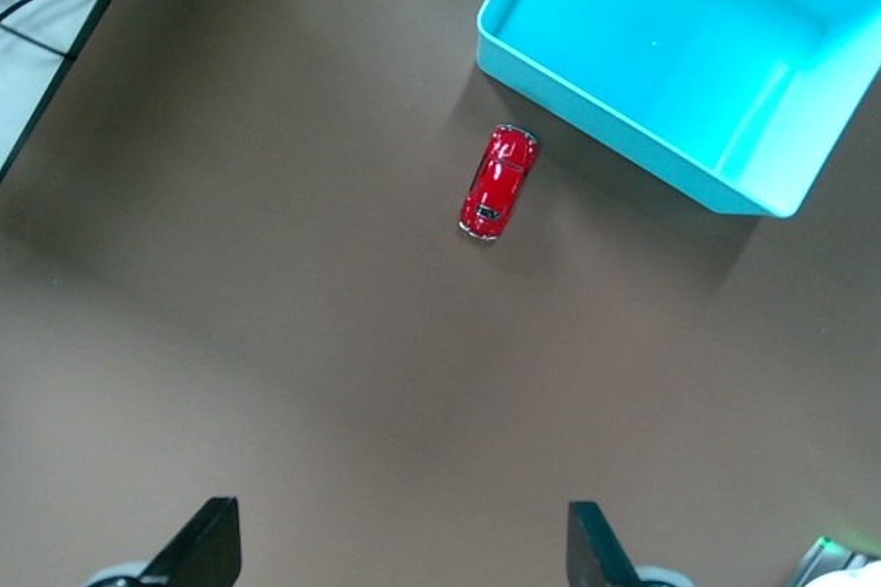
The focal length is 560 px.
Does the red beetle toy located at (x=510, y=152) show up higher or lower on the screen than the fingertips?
higher

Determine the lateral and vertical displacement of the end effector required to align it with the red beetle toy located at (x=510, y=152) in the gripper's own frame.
0.077 m right, 0.166 m up

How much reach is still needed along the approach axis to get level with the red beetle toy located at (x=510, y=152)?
0.392 m

